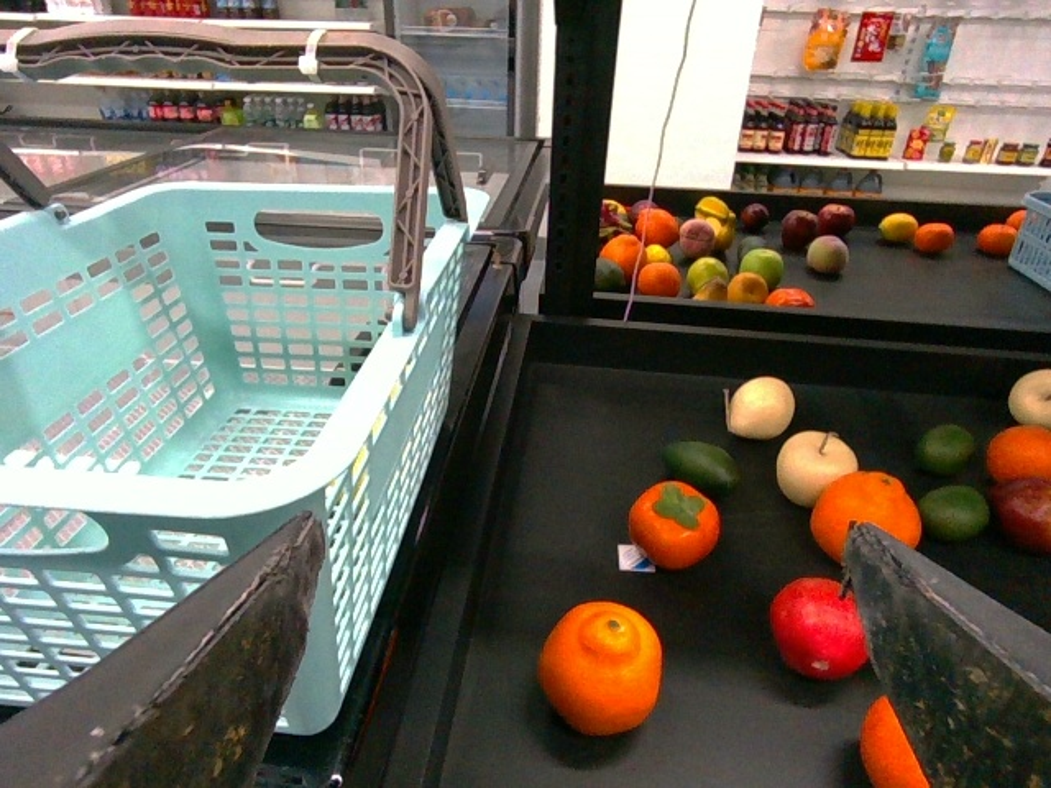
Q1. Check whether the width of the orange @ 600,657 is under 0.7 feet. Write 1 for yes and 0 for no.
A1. 1

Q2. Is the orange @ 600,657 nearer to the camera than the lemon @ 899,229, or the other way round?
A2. orange

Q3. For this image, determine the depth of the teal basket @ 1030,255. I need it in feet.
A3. 4.5

